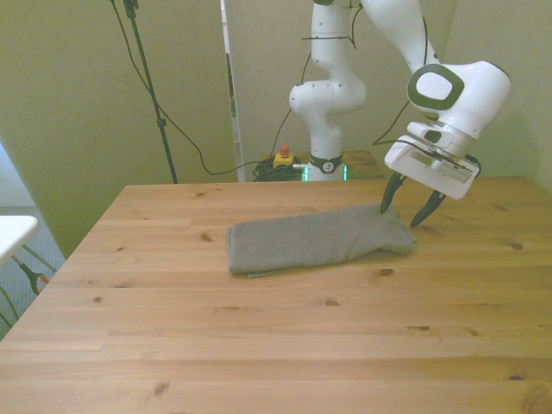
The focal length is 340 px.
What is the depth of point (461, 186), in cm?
72.9
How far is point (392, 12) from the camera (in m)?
0.726
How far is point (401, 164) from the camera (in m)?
0.698
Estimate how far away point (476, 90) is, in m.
0.634
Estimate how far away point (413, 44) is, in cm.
78.7
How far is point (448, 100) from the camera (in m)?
0.654
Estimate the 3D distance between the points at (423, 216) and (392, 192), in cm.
9.9
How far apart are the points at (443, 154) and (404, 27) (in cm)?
30.8
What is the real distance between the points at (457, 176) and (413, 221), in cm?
13.3
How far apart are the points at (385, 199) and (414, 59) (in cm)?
34.4
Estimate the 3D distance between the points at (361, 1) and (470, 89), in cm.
33.0
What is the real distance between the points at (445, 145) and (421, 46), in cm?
27.7
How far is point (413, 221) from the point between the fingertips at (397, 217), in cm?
4.1
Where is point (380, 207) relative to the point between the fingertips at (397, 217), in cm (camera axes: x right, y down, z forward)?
-4.0, -2.4, -1.0
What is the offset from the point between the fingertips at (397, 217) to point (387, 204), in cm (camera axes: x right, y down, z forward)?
-3.1, -2.9, -2.8
